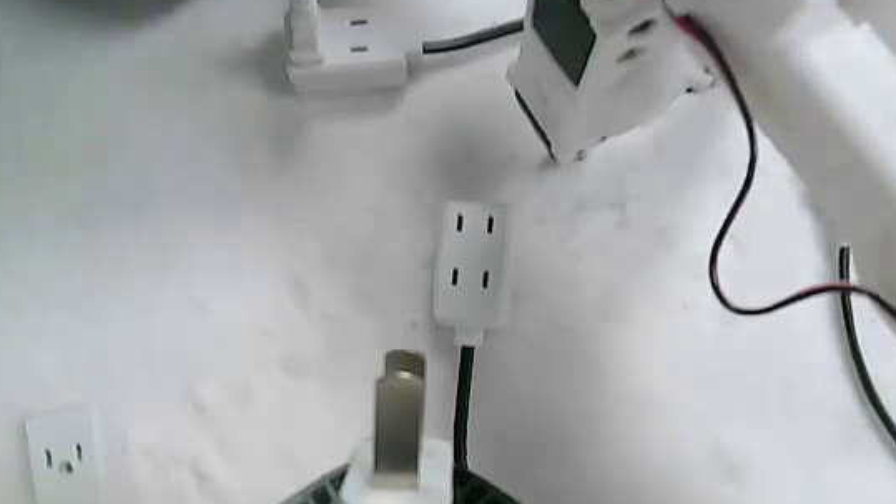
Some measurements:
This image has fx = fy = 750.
What gripper opening do I need for the white outlet socket seen at (471, 266)? Roughly is fine.
My estimate is 1 inch.

I need the length of the white outlet socket seen at (471, 266). Roughly is fine.
I make the white outlet socket seen at (471, 266) about 2 inches.

Estimate depth: the white two-prong plug seen at (394, 469). Roughly is fine.
It's roughly 4 inches from the lens.

